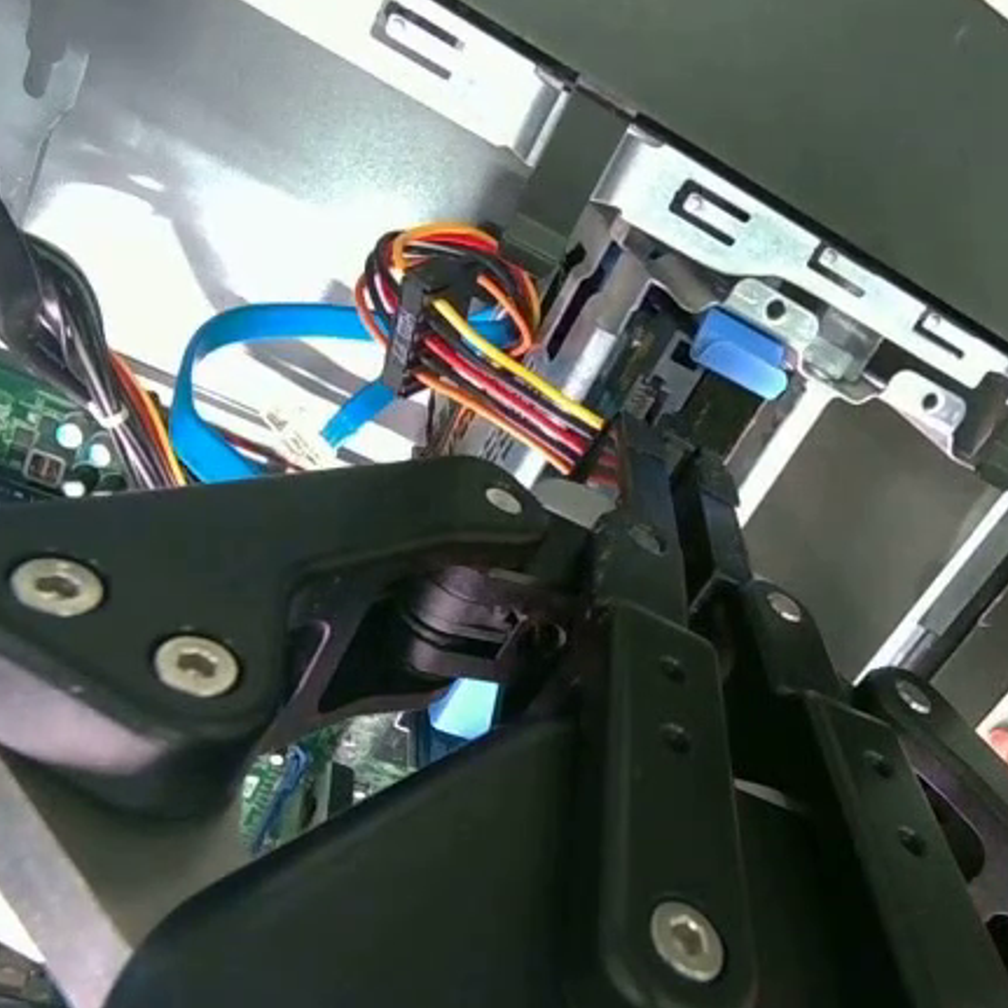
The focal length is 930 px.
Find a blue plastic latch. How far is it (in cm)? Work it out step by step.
Position in the image: (730, 347)
Opposite edges: (697, 330), (786, 377)
Apparent size = sqrt((786 - 697)^2 + (377 - 330)^2) = 101 px
True size: about 1.7 cm
Distance = focal length * true size / apparent size = 930 * 1.7 / 101 = 15.7 cm
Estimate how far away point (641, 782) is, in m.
0.077
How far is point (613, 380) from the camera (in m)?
0.171
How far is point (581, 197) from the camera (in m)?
0.134
